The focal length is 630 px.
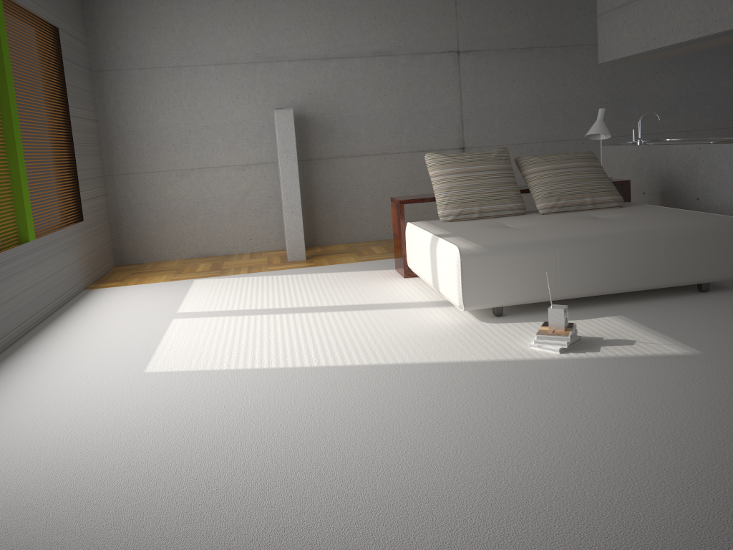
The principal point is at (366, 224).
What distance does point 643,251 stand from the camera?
14.3ft

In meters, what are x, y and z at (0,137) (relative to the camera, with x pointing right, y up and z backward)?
(-2.84, 0.68, -4.90)

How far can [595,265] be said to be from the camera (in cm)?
431

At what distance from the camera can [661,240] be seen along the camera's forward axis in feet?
14.3

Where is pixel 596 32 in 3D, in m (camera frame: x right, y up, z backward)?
(3.02, 2.51, -8.29)

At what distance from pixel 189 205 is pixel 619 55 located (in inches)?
207

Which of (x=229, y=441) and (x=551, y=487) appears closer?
(x=551, y=487)

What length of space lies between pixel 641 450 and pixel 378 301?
108 inches

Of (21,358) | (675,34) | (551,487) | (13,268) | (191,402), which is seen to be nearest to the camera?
(551,487)

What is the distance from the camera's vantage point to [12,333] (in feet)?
14.9

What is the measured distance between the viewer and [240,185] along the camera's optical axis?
25.6ft

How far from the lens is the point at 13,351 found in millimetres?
4367

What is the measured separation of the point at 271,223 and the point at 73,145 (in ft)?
7.93

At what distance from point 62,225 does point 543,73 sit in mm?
5994

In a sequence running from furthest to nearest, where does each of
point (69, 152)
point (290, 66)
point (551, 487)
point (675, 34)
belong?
point (290, 66) → point (69, 152) → point (675, 34) → point (551, 487)

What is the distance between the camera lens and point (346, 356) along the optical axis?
376 cm

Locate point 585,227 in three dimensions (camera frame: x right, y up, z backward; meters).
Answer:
(1.60, -0.02, -4.62)

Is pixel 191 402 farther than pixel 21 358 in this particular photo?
No

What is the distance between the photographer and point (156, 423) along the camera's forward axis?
118 inches

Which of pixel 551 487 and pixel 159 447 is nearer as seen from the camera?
pixel 551 487

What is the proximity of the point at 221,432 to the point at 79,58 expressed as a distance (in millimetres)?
5492

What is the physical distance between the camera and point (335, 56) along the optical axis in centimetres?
780

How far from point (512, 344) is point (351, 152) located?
4628mm
